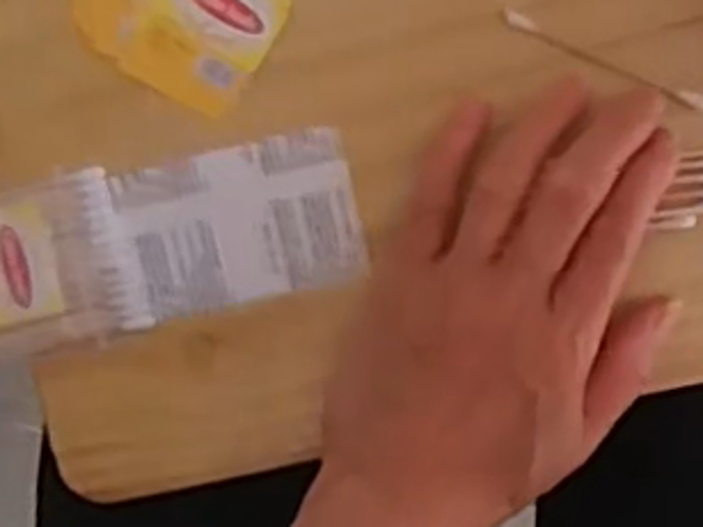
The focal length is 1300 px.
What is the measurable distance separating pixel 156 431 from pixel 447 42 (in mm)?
168

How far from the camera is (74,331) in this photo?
17.92 inches

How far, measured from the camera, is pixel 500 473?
1.349ft

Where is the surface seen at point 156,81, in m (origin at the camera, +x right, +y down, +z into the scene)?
(-0.067, -0.063, 0.447)

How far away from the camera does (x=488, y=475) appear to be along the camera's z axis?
410mm

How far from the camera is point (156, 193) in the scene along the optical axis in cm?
45.0

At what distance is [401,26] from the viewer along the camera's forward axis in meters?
0.434

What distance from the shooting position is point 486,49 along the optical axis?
0.429 metres

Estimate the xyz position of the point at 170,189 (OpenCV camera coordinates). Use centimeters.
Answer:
(-6.3, -2.6, 45.2)

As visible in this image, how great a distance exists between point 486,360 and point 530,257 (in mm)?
35

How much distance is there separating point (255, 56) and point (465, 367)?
0.127 m

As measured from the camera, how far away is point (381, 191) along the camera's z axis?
1.446 feet

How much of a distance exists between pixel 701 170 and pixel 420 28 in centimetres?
10.4

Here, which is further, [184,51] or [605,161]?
[184,51]

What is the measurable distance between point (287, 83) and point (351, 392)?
0.107 meters

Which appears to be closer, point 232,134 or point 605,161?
point 605,161

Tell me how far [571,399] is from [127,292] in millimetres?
155

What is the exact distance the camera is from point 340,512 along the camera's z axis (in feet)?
1.340

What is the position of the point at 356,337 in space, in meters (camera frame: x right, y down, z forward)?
(0.002, 0.025, 0.432)

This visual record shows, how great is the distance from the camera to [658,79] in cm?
42.3
